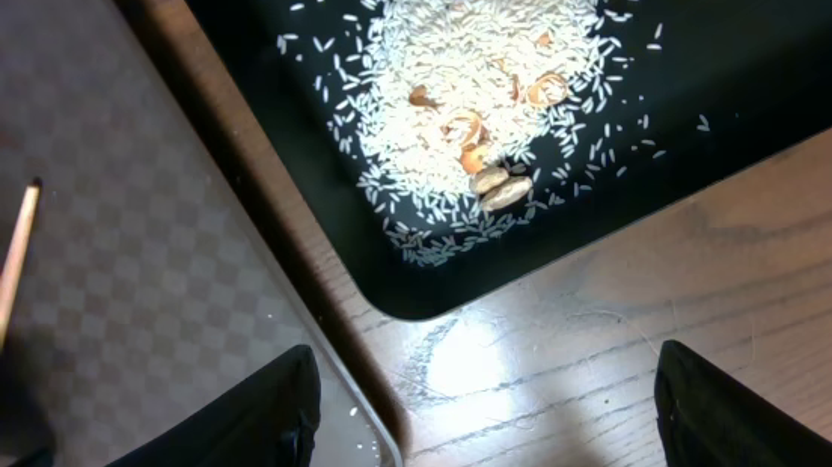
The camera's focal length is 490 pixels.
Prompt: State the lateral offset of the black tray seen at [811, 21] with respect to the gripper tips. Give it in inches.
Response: Estimate: 5.9 inches right.

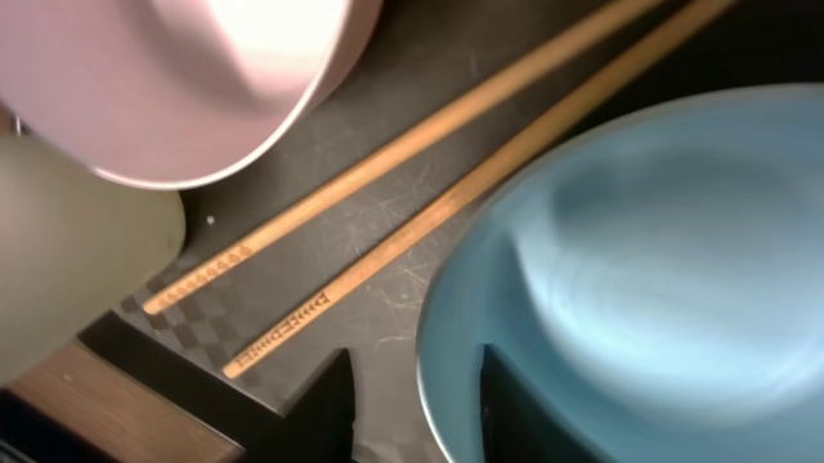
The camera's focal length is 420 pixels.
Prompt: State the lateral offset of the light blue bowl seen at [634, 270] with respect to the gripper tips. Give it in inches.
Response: Estimate: 2.5 inches right.

